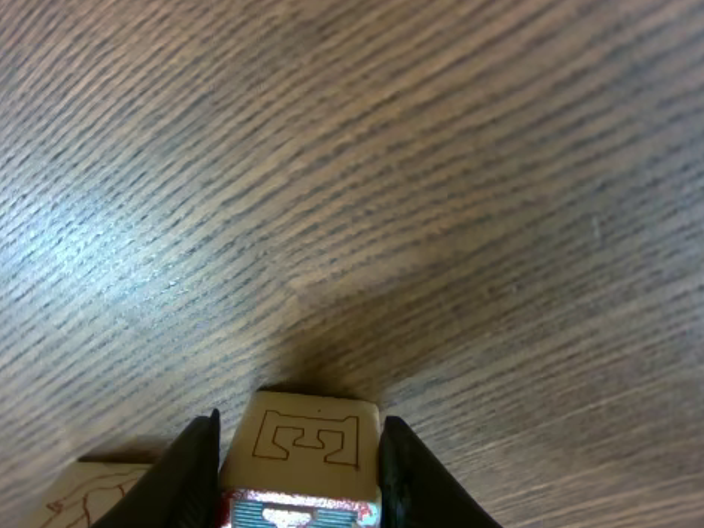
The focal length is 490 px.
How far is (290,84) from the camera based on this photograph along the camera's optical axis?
92 millimetres

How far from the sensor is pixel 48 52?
93 millimetres

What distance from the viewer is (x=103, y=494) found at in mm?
114

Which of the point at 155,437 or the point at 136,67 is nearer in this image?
the point at 136,67

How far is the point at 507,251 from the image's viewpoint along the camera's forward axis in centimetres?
9.9

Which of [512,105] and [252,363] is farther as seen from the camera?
[252,363]

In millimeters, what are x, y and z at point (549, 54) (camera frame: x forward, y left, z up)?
(87, -34, 36)

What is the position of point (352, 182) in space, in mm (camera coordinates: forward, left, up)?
(97, 0, 16)

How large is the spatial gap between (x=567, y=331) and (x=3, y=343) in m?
0.14

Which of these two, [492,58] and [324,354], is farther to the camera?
[324,354]

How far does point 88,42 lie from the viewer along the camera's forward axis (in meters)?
0.09

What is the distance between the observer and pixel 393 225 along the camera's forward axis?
9.9 cm

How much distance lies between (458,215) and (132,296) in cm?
7.5

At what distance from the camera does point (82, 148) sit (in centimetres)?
9.8

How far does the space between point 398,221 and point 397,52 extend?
31 mm

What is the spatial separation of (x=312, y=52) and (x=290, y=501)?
8.1cm

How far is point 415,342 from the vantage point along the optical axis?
10.7 cm

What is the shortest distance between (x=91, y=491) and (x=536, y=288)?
115 mm

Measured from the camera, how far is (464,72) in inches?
3.51

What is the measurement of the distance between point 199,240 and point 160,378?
0.125 ft

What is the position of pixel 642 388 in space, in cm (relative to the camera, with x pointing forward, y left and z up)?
(10.6, -5.9, -2.6)
